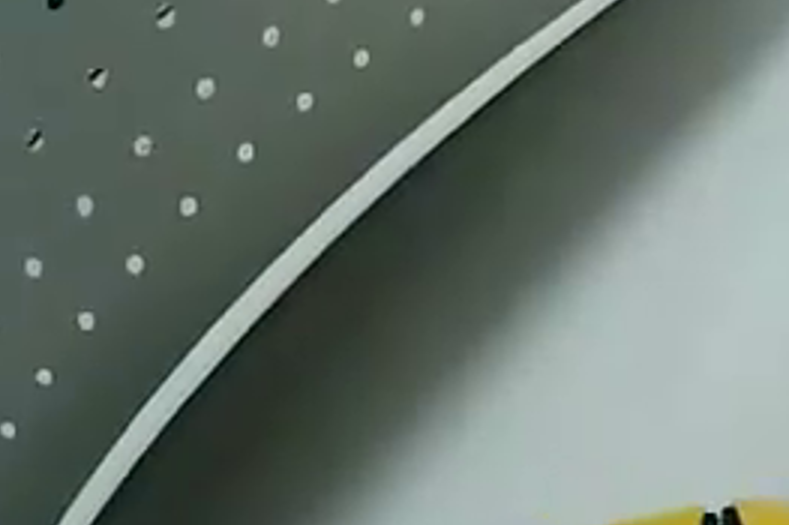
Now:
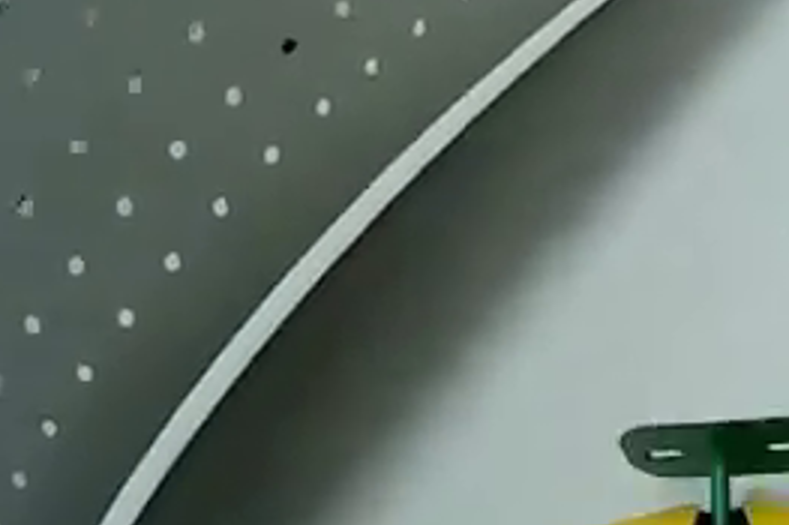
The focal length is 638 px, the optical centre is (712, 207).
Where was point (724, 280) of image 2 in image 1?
[728, 346]
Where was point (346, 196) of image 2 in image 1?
[326, 196]
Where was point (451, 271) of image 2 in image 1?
[433, 296]
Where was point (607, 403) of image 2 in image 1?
[592, 473]
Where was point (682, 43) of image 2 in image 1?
[702, 55]
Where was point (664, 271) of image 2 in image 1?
[664, 327]
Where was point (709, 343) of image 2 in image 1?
[707, 418]
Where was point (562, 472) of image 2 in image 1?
out of view
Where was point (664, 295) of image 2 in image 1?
[662, 356]
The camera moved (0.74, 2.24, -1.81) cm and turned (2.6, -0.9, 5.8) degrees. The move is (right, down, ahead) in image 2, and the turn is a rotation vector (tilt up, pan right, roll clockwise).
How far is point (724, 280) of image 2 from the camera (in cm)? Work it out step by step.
Same point in image 1: (728, 346)
Lens distortion: small
Without the rotation = (728, 346) rotated by (-2.6, 0.9, -5.8) degrees = (754, 374)
Shift in y = 374 - 280 = 94 px
Pixels from centre = 374 - 207 = 167 px
Depth = (focal length × move down - pixels from centre × move ahead) / shift = (638 × 2.24 - 167 × (-1.81)) / 94 = (1429.12 - (-302.27)) / 94 = 1731.39 / 94 = 18.4 cm
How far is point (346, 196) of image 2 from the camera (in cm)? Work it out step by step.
Same point in image 1: (326, 196)
Lens distortion: too large to triangulate
Depth by eye ≈ 21.1 cm
